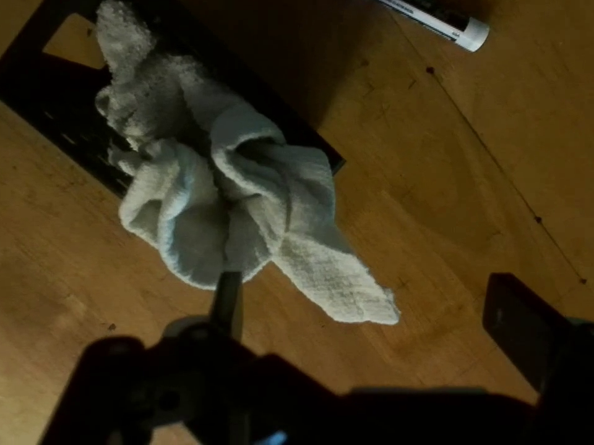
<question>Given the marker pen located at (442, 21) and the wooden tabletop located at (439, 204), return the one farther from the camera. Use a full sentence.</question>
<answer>Between the wooden tabletop located at (439, 204) and the marker pen located at (442, 21), the one that lies farther from the camera is the wooden tabletop.</answer>
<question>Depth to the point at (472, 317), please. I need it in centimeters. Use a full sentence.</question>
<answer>From the viewpoint of this photo, the point at (472, 317) is 37.5 cm away.</answer>
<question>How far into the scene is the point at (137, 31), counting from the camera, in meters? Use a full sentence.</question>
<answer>The range from the camera to the point at (137, 31) is 0.210 m.</answer>
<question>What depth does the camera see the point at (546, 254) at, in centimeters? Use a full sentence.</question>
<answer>From where the picture was taken, the point at (546, 254) is about 36.8 cm away.</answer>
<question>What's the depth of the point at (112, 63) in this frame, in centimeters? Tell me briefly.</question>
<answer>The depth of the point at (112, 63) is 22.8 cm.</answer>
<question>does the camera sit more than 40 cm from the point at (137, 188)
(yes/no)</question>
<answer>no</answer>
